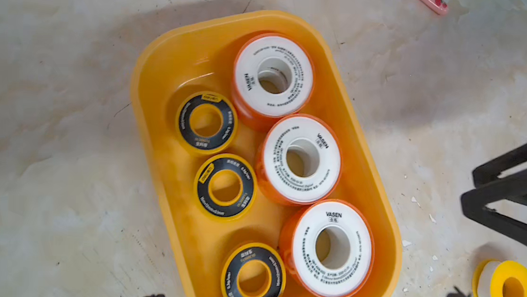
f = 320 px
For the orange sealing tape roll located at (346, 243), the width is 7cm.
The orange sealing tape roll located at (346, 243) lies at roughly 26cm from the camera.
